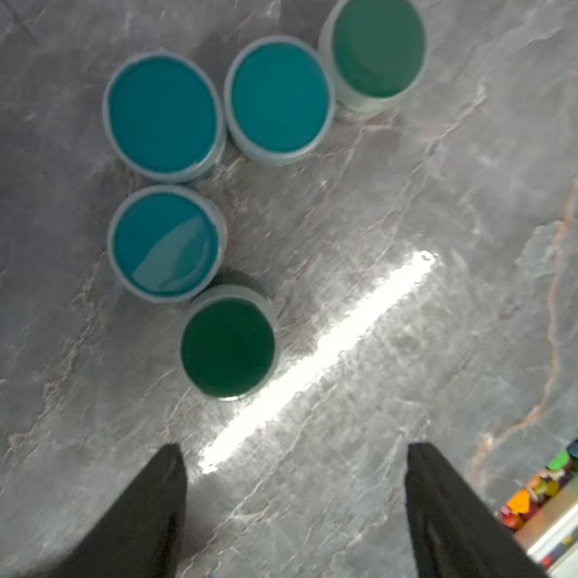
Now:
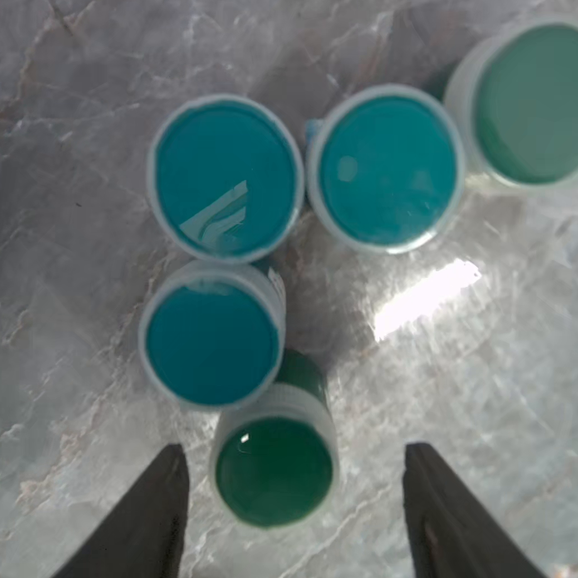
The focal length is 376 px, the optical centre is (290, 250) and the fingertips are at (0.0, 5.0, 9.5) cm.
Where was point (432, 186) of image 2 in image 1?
[313, 104]
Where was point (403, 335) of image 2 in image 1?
[327, 251]
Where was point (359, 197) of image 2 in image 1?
[263, 118]
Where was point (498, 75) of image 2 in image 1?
[345, 21]
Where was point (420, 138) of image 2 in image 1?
[298, 70]
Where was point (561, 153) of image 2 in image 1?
[398, 74]
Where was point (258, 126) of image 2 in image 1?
[183, 72]
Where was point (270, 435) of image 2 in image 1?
[221, 315]
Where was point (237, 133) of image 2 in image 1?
[168, 78]
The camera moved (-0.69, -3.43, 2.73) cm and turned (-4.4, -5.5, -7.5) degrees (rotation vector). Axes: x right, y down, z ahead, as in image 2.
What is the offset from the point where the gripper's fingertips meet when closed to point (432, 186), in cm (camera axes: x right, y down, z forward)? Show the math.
Match in image 1: (313, 104)
Lens distortion: small, but non-square pixels can throw off triangulation
Depth ≈ 7.9 cm
Right of the camera = (x − centre x) × depth ÷ focal length = (432 − 290) × 7.9 ÷ 376 = 3.0 cm
Down from the camera = (y − centre y) × depth ÷ focal length = (186 − 250) × 7.9 ÷ 376 = -1.3 cm
Offset = (right, down, depth) − fingertips = (3.0, -1.3, 7.9) − (0.0, 5.0, 9.5) = (3.0, -6.3, -1.6) cm
Between the fingers? no
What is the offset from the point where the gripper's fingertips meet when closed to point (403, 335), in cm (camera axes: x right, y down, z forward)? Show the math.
Match in image 1: (327, 251)
Lens distortion: small
Corrected for the turn = (327, 251) rotated by (4.4, 5.5, 7.5) degrees = (365, 229)
Shift in y = 229 − 335 = -106 px
Pixels from centre = 229 − 250 = -21 px
Depth = (focal length × move down − pixels from centre × move ahead) ÷ shift = (376 × (-3.43) − (-21) × 2.73) ÷ (-106) = (-1289.68 − (-57.33)) ÷ (-106) = -1232.35 ÷ (-106) = 11.6 cm
Right of the camera ≈ 3.5 cm
Down from the camera ≈ 2.4 cm
Offset = (right, down, depth) − fingertips = (3.5, 2.4, 11.6) − (0.0, 5.0, 9.5) = (3.5, -2.6, 2.1) cm
Between the fingers? no
